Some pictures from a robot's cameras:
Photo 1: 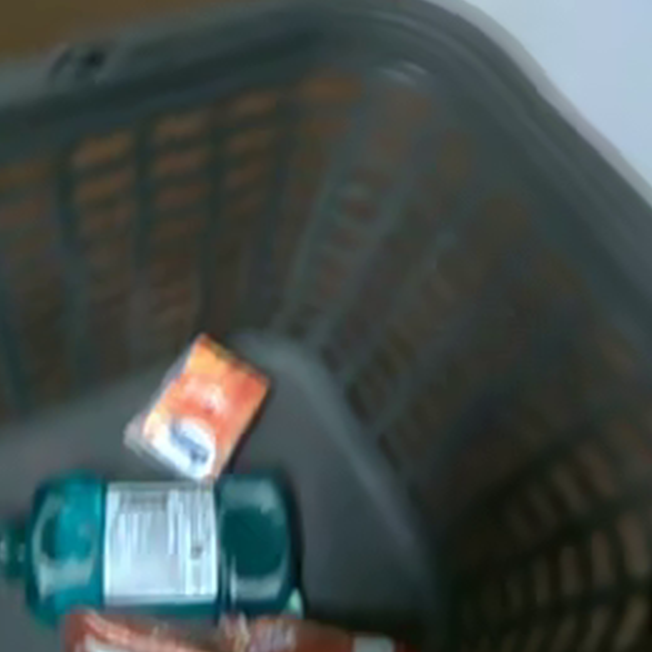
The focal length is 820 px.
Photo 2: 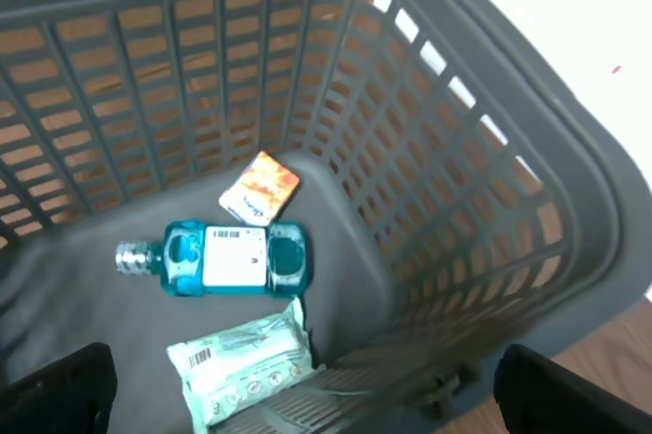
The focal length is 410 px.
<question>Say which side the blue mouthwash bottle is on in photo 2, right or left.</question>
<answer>left</answer>
